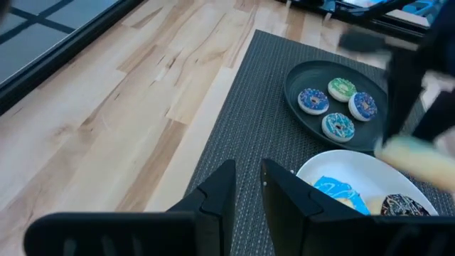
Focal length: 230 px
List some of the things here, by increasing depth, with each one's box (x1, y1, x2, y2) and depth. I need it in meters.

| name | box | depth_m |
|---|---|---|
| blue frosted pastry | [314, 176, 370, 215] | 0.266 |
| white plate | [296, 150, 438, 215] | 0.313 |
| blue frosted pastry | [321, 113, 355, 142] | 0.347 |
| dark gray placemat | [186, 31, 455, 255] | 0.352 |
| blue frosted pastry | [298, 88, 329, 115] | 0.371 |
| blue frosted pastry | [348, 92, 378, 122] | 0.375 |
| green donut | [329, 78, 356, 97] | 0.399 |
| black plate | [284, 60, 387, 153] | 0.426 |

